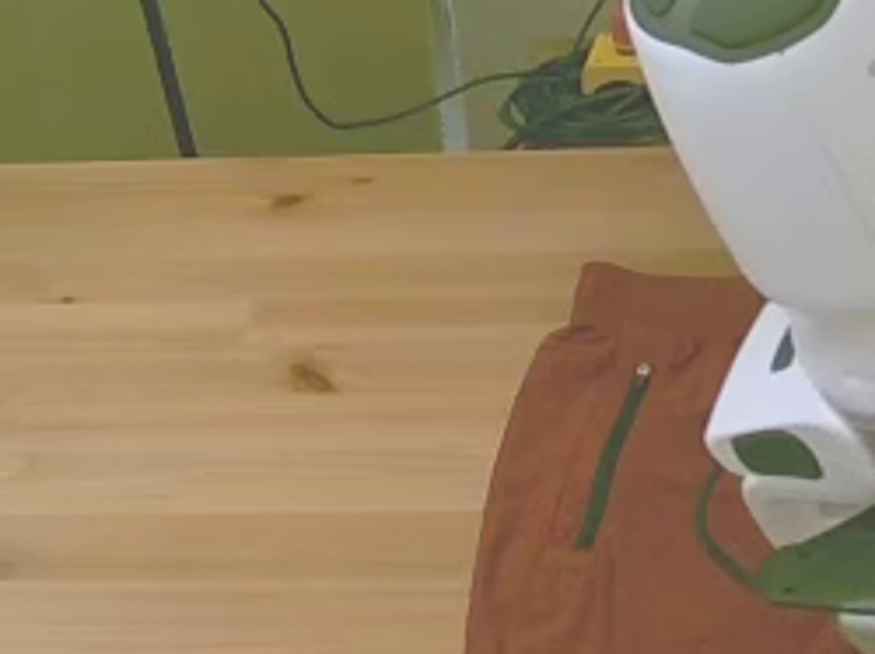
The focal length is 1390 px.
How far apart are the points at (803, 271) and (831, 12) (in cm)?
6.9
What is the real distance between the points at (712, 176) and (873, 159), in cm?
4.1
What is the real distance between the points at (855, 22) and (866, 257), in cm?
5.9
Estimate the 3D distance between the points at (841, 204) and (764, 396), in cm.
11.9
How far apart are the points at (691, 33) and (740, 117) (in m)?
0.023
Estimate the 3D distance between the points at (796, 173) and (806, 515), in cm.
18.8
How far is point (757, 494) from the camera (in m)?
0.469
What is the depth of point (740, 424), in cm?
43.5
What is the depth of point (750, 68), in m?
0.316
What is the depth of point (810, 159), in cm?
32.2
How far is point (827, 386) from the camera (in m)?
0.385
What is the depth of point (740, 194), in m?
0.339
